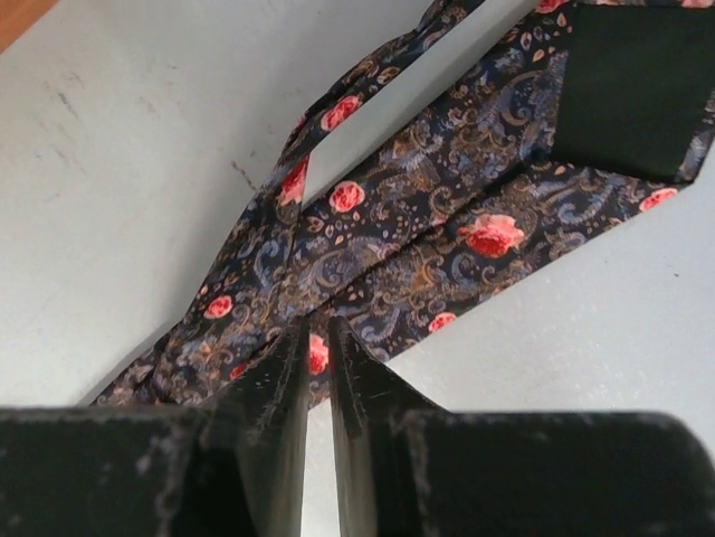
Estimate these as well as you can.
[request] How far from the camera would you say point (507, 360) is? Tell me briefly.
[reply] Looks like 0.206 meters.
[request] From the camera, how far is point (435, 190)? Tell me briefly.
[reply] About 0.167 meters from the camera.
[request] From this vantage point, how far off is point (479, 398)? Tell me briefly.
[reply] Looks like 0.216 meters.
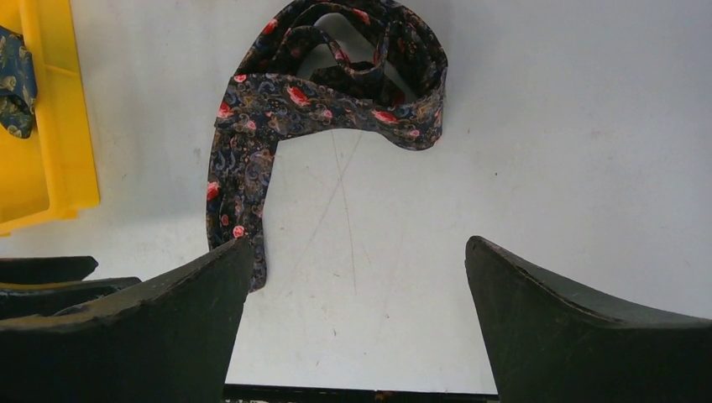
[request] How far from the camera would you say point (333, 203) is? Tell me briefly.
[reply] Looks like 0.358 meters.
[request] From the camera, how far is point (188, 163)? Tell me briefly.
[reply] About 0.420 meters from the camera.
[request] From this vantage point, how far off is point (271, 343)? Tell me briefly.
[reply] Looks like 0.385 meters.
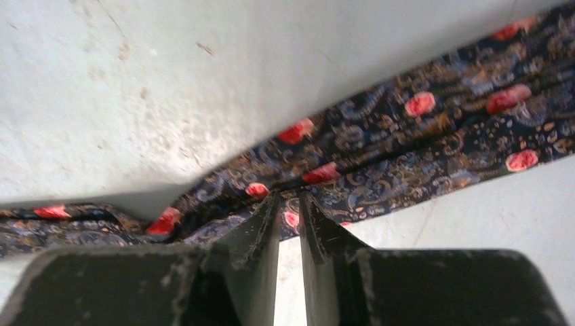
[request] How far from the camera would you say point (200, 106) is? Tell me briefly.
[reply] Looks like 0.135 meters.
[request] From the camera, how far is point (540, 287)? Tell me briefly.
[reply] About 0.031 meters from the camera.
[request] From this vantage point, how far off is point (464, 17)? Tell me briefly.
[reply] Looks like 0.111 meters.
